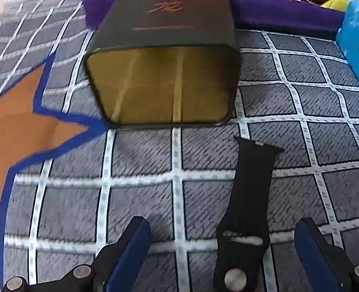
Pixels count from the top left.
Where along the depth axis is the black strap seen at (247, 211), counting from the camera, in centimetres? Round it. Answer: 13 centimeters.
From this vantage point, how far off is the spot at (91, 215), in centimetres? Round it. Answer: 13 centimeters.
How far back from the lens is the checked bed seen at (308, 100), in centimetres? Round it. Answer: 17 centimeters.
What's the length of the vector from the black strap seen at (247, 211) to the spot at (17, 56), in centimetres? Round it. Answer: 27 centimeters.
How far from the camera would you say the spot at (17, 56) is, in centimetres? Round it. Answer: 22 centimeters.
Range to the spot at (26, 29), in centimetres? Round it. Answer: 25 centimeters.
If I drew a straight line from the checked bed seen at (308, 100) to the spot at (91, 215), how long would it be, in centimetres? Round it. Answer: 16 centimeters.
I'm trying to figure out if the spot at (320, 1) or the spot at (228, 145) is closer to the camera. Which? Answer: The spot at (228, 145).
